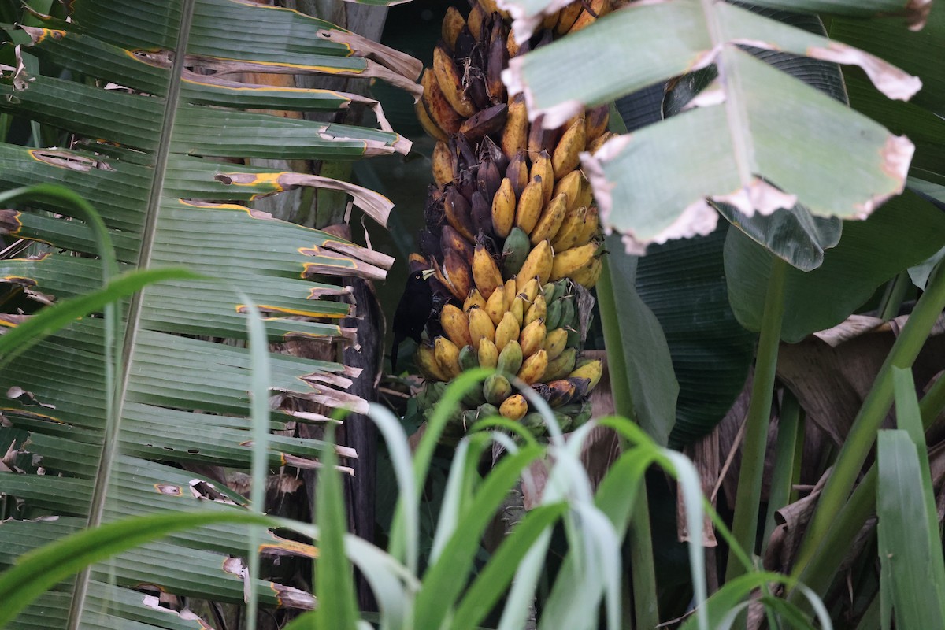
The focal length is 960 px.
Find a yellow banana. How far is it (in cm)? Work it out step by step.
Location: (450, 82)
Edge pixels: (436, 46), (466, 117)
Size in the image = √((466 − 436)² + (117 − 46)²) = 77 px
Actual size ≈ 11.8 cm
Distance from the camera = focal length × actual size / size in the image = 960 × 11.8 / 77 = 147.1 cm
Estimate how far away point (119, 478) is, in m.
1.36
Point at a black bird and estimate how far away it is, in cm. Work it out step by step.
Location: (412, 312)
Edge pixels: (391, 371), (426, 269)
Size in the image = √((426 − 391)² + (371 − 269)²) = 108 px
Actual size ≈ 16.4 cm
Distance from the camera = focal length × actual size / size in the image = 960 × 16.4 / 108 = 145.8 cm
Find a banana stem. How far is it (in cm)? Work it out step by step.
Location: (759, 418)
Edge pixels: (731, 580), (779, 260)
Size in the image = √((779 − 731)² + (580 − 260)²) = 324 px
Actual size ≈ 59.7 cm
Distance from the camera = focal length × actual size / size in the image = 960 × 59.7 / 324 = 176.9 cm
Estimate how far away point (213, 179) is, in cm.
145.6
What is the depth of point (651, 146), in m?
0.90
